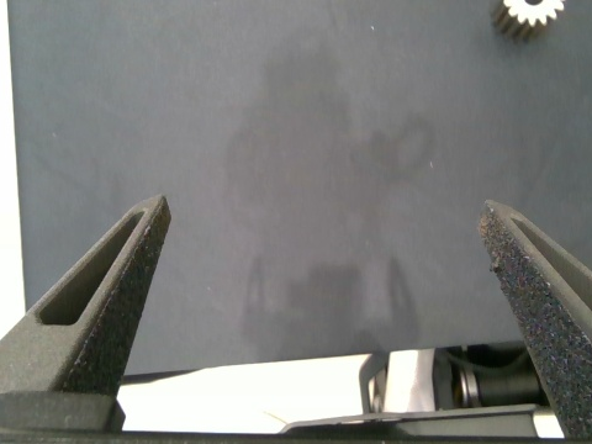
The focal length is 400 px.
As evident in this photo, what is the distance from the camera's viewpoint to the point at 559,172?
12.02 inches

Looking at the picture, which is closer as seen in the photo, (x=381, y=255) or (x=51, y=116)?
(x=381, y=255)

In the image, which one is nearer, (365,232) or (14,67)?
(365,232)

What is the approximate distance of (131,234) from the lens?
0.104 meters

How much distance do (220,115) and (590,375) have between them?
0.990 ft

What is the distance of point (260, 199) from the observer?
322 mm

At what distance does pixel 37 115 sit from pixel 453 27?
1.159ft

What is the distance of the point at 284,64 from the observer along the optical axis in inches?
12.85

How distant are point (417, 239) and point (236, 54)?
210 mm

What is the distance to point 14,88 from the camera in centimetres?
34.1

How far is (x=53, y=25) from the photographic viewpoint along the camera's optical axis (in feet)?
1.123

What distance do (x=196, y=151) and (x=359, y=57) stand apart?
0.499 feet

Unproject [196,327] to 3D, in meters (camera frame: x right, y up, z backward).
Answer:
(-0.080, -0.085, -0.319)

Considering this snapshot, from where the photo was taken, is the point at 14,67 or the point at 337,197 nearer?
the point at 337,197

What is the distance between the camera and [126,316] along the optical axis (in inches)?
3.59

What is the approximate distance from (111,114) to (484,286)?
331 mm

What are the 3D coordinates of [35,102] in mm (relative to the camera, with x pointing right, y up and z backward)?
(-225, 103, -339)

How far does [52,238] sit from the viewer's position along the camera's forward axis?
33.1cm

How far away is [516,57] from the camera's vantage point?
1.025 feet

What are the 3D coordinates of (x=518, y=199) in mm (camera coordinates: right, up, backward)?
(170, 17, -306)

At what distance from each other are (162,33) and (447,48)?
0.771 feet
